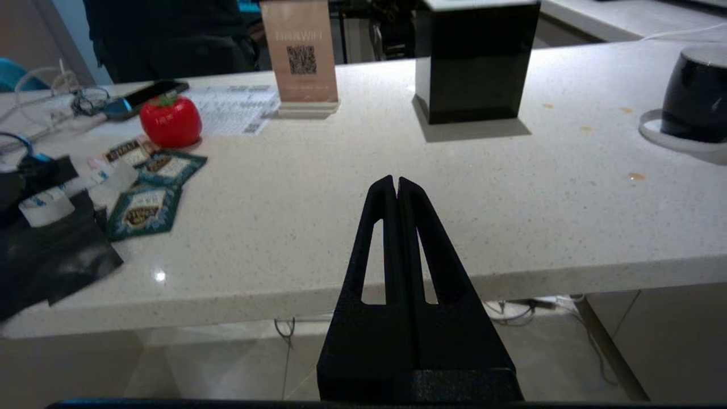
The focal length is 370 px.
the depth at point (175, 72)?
around 0.899 m

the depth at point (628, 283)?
around 0.345 m

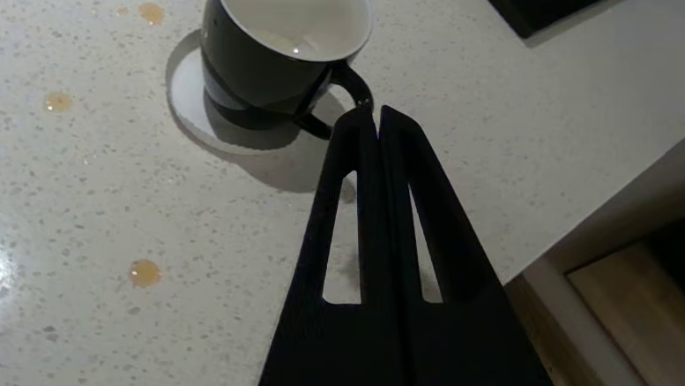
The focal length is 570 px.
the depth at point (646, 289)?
around 1.469 m

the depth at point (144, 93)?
around 0.359 m

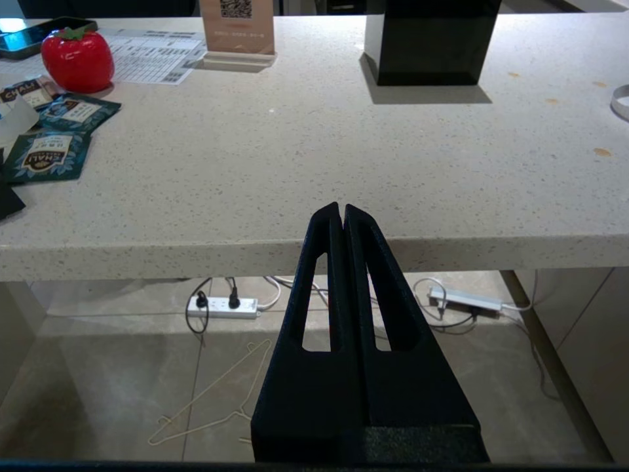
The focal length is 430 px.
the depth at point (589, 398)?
around 1.043 m

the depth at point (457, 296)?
around 1.421 m

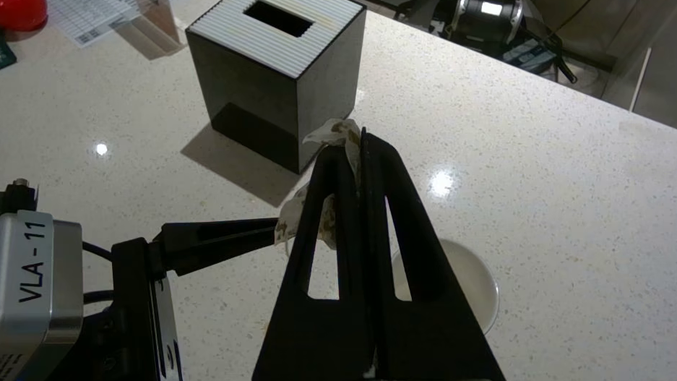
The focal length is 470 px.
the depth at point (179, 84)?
around 0.622 m

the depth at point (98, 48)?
around 0.658 m

